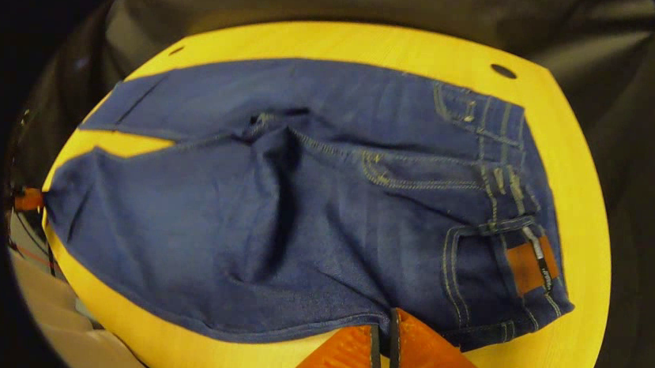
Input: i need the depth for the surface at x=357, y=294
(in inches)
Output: ~5.2 inches
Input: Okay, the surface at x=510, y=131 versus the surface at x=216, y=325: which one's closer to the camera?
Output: The surface at x=216, y=325
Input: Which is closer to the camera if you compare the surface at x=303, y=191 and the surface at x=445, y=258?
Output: The surface at x=445, y=258
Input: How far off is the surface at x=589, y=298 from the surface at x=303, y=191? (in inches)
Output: ~11.0 inches
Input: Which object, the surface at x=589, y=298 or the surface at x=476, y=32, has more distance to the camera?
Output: The surface at x=476, y=32
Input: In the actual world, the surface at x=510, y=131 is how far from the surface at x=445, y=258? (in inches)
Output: ~6.5 inches
